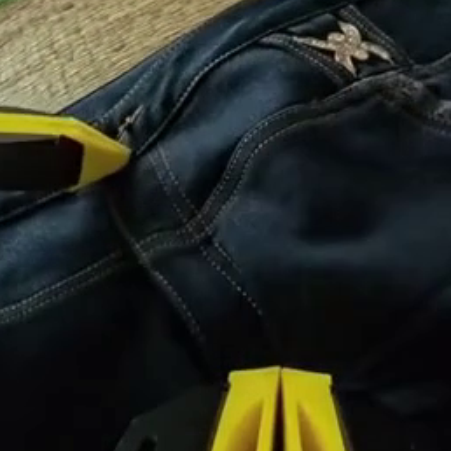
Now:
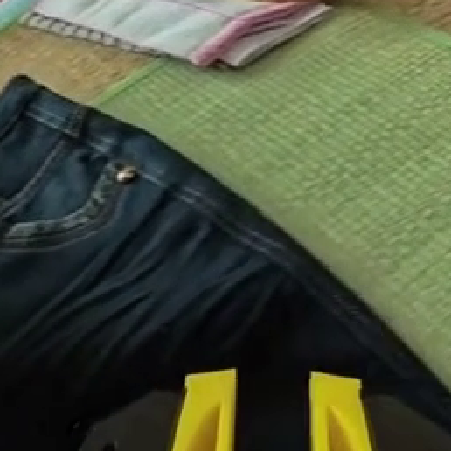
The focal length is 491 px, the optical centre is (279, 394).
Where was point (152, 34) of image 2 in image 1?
out of view
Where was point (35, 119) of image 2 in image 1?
out of view
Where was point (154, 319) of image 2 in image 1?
out of view
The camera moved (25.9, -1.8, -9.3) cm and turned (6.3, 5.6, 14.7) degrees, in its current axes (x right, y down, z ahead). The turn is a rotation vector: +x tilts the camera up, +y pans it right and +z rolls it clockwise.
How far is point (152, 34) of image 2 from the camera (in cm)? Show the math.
Same point in image 1: out of view, so can't triangulate
Depth ≈ 44.5 cm
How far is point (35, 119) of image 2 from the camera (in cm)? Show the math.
Same point in image 1: out of view, so can't triangulate
Depth ≈ 40.7 cm
